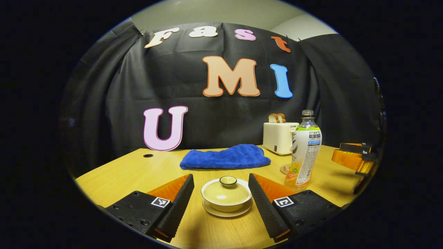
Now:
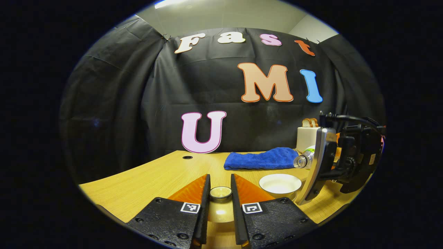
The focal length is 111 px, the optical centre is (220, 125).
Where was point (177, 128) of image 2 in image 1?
[139, 125]
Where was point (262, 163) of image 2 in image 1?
[220, 162]
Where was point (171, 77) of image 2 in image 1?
[136, 72]
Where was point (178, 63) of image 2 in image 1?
[145, 57]
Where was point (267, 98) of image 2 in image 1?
[231, 92]
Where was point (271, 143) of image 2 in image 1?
[235, 139]
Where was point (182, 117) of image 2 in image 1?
[144, 113]
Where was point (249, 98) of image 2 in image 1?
[211, 92]
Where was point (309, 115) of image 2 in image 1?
[277, 110]
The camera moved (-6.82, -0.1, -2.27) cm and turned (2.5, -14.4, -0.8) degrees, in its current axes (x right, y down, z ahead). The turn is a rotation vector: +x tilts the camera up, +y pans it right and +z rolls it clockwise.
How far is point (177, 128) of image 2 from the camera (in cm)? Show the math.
Match in image 1: (139, 125)
Lens distortion: too large to triangulate
Depth by eye: about 68.9 cm
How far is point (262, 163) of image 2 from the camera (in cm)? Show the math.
Match in image 1: (220, 162)
Lens distortion: too large to triangulate
Depth by eye: about 36.7 cm
